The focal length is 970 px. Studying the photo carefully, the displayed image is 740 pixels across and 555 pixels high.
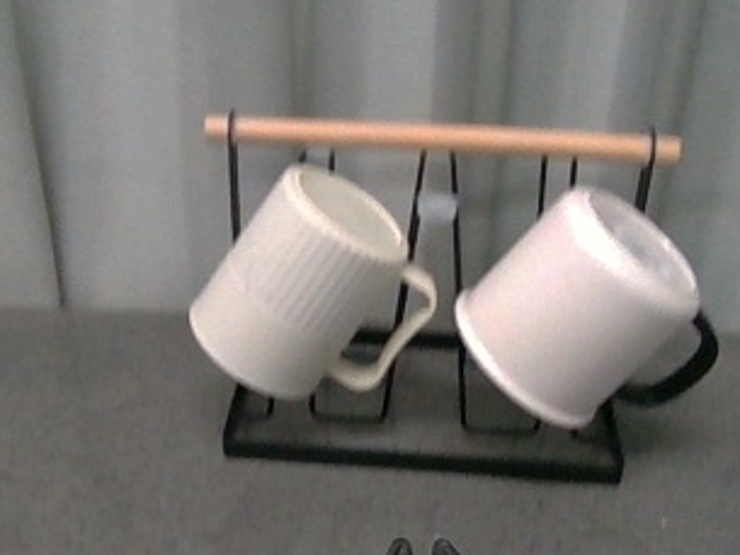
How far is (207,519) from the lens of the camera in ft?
1.630

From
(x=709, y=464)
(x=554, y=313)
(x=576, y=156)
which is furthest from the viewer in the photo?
(x=709, y=464)

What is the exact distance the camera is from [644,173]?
0.518 m

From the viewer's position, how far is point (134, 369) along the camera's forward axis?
2.036 ft

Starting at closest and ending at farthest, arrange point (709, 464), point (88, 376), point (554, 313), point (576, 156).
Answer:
1. point (554, 313)
2. point (576, 156)
3. point (709, 464)
4. point (88, 376)

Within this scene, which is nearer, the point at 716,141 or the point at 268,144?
the point at 268,144

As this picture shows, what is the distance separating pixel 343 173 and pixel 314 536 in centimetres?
21.5

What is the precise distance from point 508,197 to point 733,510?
0.702 feet

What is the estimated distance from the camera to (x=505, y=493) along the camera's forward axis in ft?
1.723

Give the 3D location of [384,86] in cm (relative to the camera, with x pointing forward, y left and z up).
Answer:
(62.6, -0.8, 12.1)

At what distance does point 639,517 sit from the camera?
0.511 meters

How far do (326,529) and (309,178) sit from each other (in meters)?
0.182

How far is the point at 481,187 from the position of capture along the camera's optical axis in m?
0.575

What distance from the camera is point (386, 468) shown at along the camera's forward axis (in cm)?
54.0

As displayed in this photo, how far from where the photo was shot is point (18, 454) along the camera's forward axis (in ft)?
1.776

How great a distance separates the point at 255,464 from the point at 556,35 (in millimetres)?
329

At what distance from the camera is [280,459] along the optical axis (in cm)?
54.2

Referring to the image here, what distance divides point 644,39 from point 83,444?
417 millimetres

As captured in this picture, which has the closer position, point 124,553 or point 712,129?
point 124,553

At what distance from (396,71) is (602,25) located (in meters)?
0.128

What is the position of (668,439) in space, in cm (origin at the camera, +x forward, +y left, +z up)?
(57.3, -17.5, -9.6)

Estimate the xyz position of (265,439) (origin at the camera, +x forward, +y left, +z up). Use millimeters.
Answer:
(552, 61, -94)

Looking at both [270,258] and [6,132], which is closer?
[270,258]
